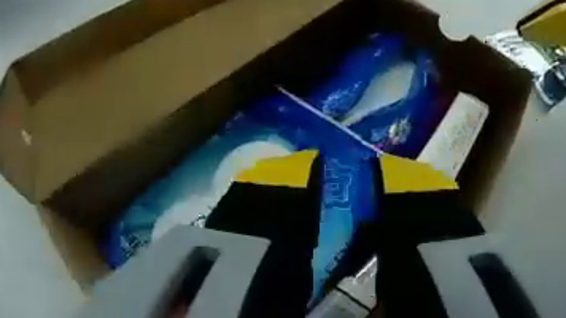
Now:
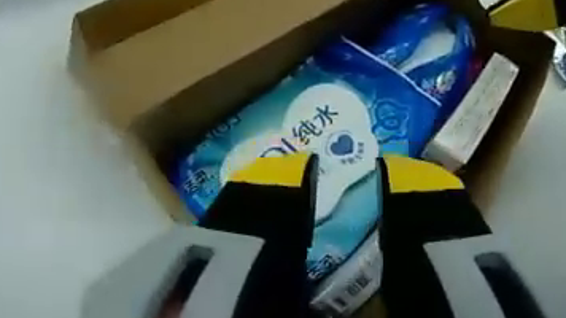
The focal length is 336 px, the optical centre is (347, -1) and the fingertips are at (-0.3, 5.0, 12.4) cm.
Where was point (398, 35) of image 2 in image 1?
[349, 72]
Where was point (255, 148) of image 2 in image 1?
[188, 209]
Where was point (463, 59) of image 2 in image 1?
[422, 102]
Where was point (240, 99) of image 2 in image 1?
[169, 159]
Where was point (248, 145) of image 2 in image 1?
[179, 207]
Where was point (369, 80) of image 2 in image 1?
[308, 134]
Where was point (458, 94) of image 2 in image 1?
[419, 142]
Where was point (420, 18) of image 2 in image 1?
[374, 50]
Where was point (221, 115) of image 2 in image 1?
[149, 177]
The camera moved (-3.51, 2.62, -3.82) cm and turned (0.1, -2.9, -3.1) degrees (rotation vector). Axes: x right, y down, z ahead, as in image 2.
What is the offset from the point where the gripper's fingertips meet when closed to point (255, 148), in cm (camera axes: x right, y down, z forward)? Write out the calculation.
In image 1: (188, 209)
Lens distortion: too large to triangulate
Estimated depth: about 19.1 cm
Right of the camera: about -5.8 cm
Down from the camera: about 9.4 cm
Offset = (right, down, depth) - fingertips = (-5.8, 9.4, 19.1) - (-0.3, 5.0, 12.4) = (-5.5, 4.4, 6.7) cm
Is that point where the fingertips would close? no
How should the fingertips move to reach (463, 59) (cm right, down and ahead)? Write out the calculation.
In image 1: (422, 102)
Lens distortion: small
With the camera's turn undone = (422, 102) rotated by (-0.1, 2.9, 3.1) degrees = (434, 108)
Parallax in y = 108 - 59 = 49 px
Pixels from centre = 108 - (-1) = 109 px
Depth = (focal length * move down - pixels from centre * move ahead) / parallax = (336 * 2.62 - 109 * (-3.82)) / 49 = (880.32 - (-416.38)) / 49 = 1296.7 / 49 = 26.5 cm
Right of the camera: about 9.6 cm
Down from the camera: about 5.0 cm
Offset = (right, down, depth) - fingertips = (9.6, 5.0, 26.5) - (-0.3, 5.0, 12.4) = (9.9, 0.0, 14.1) cm
Is that point where the fingertips would close? no
